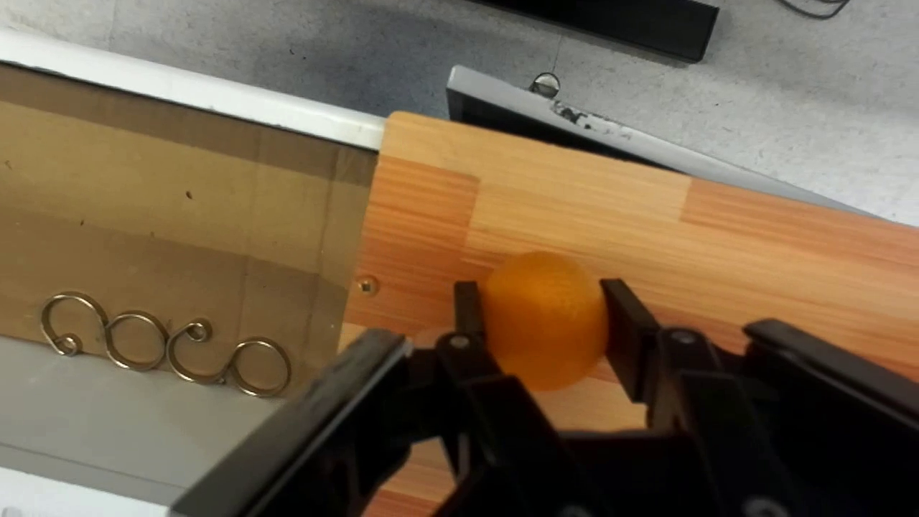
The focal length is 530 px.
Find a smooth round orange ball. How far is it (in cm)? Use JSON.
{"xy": [544, 327], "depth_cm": 15.2}
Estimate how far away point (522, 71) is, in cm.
74.8
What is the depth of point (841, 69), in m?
0.721
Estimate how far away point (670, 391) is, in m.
0.105
